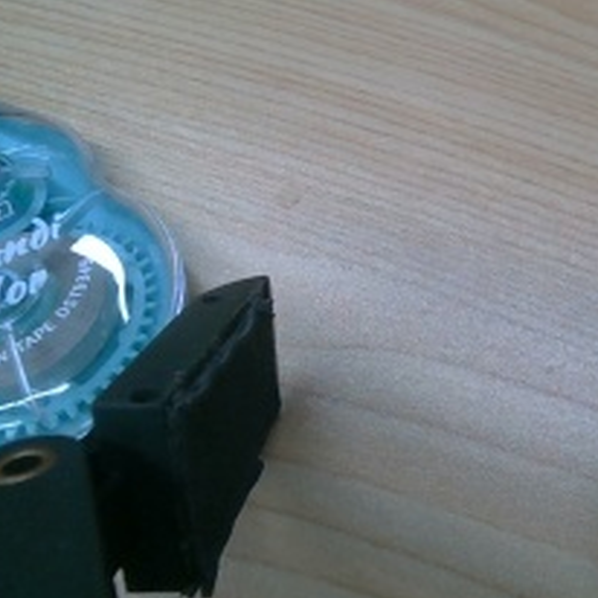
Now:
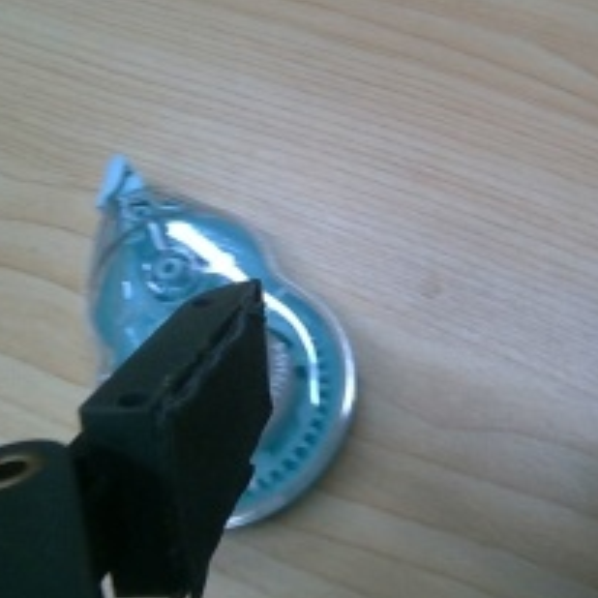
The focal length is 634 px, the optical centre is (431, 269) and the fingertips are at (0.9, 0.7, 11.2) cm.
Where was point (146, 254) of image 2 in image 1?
out of view
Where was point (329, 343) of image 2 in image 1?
[158, 258]
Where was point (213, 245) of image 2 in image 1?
[23, 150]
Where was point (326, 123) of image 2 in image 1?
[179, 31]
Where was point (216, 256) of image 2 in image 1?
[24, 162]
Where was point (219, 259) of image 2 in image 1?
[27, 165]
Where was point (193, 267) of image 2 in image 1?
out of view
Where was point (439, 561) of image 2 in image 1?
[284, 498]
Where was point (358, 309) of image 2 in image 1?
[199, 221]
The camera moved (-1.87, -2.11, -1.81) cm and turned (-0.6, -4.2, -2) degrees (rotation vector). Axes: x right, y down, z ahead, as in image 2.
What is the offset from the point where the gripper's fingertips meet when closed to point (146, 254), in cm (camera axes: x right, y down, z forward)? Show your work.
Match in image 1: out of view, so can't triangulate
Depth ≈ 13.7 cm
Right of the camera = (x - centre x) * depth / focal length = (146 - 431) * 13.7 / 634 = -6.2 cm
Down from the camera = (y - centre y) * depth / focal length = (254 - 269) * 13.7 / 634 = -0.3 cm
Offset = (right, down, depth) - fingertips = (-6.2, -0.3, 13.7) - (0.9, 0.7, 11.2) = (-7.1, -1.0, 2.5) cm
Would closing now pinch that exact spot? no
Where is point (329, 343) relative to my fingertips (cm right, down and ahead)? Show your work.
Match in image 1: (158, 258)
Lens distortion: small
Without the rotation = (158, 258) rotated by (0.6, 4.2, 2) degrees = (212, 243)
Disparity in x = 212 - 329 = -117 px
Pixels from centre = 212 - 431 = -219 px
Depth = (focal length * move right - pixels from centre * move ahead) / disparity = (634 * (-1.87) - (-219) * (-1.81)) / (-117) = (-1185.58 - 396.39) / (-117) = -1581.97 / (-117) = 13.5 cm
Right of the camera = (x - centre x) * depth / focal length = (329 - 431) * 13.5 / 634 = -2.2 cm
Down from the camera = (y - centre y) * depth / focal length = (343 - 269) * 13.5 / 634 = 1.6 cm
Offset = (right, down, depth) - fingertips = (-2.2, 1.6, 13.5) - (0.9, 0.7, 11.2) = (-3.1, 0.9, 2.3) cm
Would closing now pinch that exact spot? no
